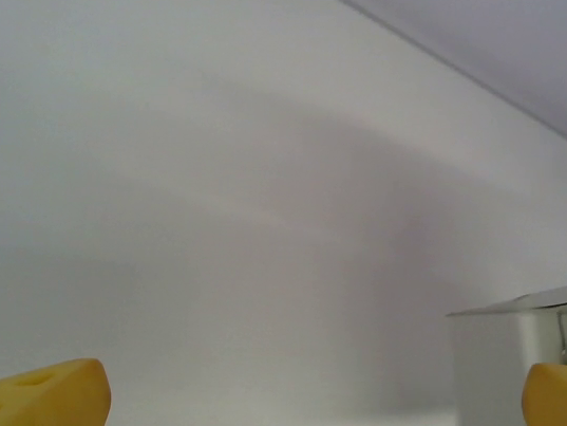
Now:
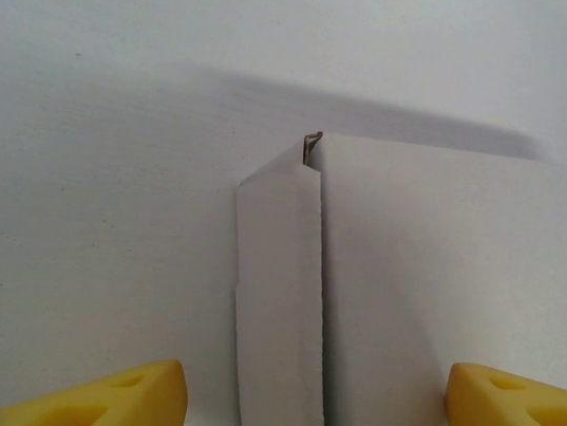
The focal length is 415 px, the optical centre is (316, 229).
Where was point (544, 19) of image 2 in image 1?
[433, 252]
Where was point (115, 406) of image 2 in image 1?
on the gripper
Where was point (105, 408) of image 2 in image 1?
on the gripper
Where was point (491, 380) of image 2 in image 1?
on the gripper
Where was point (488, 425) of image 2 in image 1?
on the gripper
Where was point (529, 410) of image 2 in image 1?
on the gripper
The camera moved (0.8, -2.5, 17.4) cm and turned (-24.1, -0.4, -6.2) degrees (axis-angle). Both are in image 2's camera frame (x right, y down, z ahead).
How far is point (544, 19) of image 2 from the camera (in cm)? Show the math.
Same point in image 1: (433, 252)
Lens distortion: small
Corrected for the turn = (433, 252) rotated by (24.1, 0.4, 6.2) degrees = (450, 85)
Shift in x = 450 - 544 = -94 px
Pixels from centre = 450 - 316 = 134 px
Depth = (focal length * move right - pixels from centre * move ahead) / shift = (415 * 0.8 - 134 * 17.4) / (-94) = (332 - 2331.6) / (-94) = -1999.6 / (-94) = 21.3 cm
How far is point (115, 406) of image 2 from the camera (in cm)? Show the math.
Same point in image 1: it moves with the camera, so can't triangulate
Depth by eye ≈ 6.9 cm
